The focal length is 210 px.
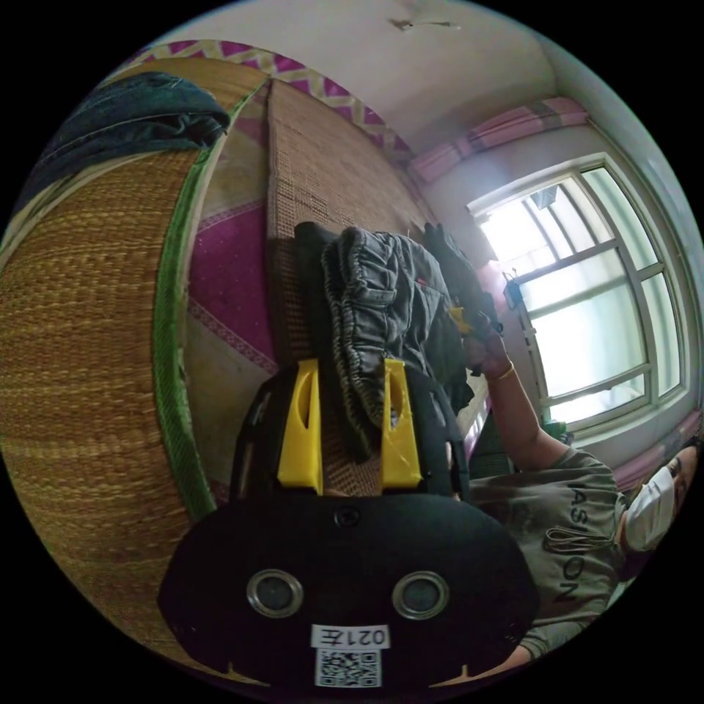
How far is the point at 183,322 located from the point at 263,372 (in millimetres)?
76

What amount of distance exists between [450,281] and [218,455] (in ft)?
2.433

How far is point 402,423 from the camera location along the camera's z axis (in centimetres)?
8.0

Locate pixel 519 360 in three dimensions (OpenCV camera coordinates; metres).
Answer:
(1.197, 0.007, 1.240)

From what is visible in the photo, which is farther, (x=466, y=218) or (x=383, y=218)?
(x=466, y=218)

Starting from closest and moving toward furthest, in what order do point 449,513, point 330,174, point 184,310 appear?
1. point 449,513
2. point 184,310
3. point 330,174

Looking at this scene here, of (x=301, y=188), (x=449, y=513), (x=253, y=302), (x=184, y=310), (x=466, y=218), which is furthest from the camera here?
(x=466, y=218)

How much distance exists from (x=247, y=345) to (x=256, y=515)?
0.140m

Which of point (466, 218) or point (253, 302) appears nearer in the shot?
point (253, 302)

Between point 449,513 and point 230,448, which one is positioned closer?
point 449,513

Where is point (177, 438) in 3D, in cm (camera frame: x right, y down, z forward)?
(-11.3, 5.0, 9.6)

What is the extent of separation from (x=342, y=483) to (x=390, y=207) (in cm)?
70.8

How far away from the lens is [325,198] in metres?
0.287

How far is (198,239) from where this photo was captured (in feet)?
0.445

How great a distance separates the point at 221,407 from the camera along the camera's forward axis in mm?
131

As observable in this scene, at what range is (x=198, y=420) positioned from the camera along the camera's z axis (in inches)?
4.56

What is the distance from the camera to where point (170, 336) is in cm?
10.7

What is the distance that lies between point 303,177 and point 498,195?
1.719m

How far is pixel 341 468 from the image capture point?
176 millimetres

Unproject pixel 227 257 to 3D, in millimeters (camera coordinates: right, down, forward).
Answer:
(-119, -94, 157)

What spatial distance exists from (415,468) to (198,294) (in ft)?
0.610

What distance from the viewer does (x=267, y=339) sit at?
171 millimetres

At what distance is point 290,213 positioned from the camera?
8.46 inches
